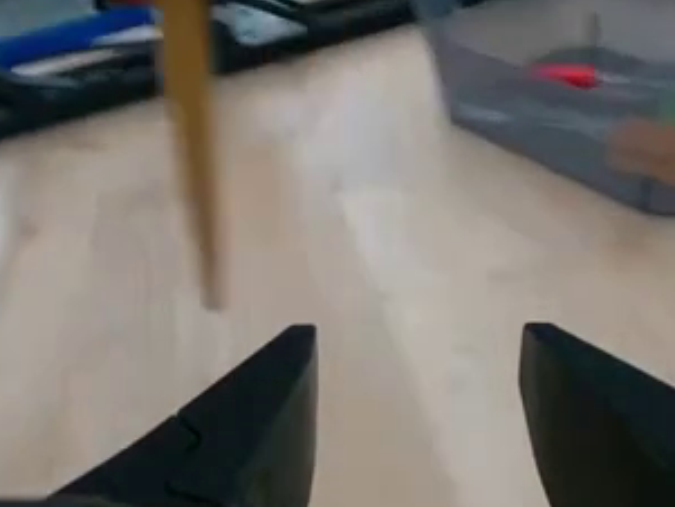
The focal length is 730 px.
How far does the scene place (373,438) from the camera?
0.876 feet

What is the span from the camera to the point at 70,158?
20.29 inches

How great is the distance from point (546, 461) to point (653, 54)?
16.31 inches

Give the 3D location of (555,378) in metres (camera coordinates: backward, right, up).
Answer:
(-0.091, 0.027, -0.016)

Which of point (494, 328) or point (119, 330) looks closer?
point (494, 328)

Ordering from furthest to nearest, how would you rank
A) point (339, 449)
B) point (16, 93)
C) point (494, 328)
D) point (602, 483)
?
point (16, 93), point (494, 328), point (339, 449), point (602, 483)

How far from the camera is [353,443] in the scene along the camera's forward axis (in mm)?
268

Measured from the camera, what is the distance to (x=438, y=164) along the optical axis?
0.403 m

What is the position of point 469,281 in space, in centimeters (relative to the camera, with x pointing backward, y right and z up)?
(-32.2, 5.9, -1.2)

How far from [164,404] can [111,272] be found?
113 mm

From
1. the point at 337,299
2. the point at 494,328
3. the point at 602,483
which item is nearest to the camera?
the point at 602,483

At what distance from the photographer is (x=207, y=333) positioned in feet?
1.092

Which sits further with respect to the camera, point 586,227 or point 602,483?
point 586,227

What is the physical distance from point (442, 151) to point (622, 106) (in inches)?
4.65

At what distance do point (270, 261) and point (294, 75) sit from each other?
227 millimetres

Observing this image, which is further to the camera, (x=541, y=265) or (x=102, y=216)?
(x=102, y=216)

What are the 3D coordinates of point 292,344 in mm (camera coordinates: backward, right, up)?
(-97, -6, -12)

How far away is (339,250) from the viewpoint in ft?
1.183

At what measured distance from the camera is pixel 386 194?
392 millimetres

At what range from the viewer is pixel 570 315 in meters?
0.294

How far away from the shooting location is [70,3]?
8.304 ft

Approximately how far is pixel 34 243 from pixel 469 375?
0.918 ft

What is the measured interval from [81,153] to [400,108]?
230 millimetres
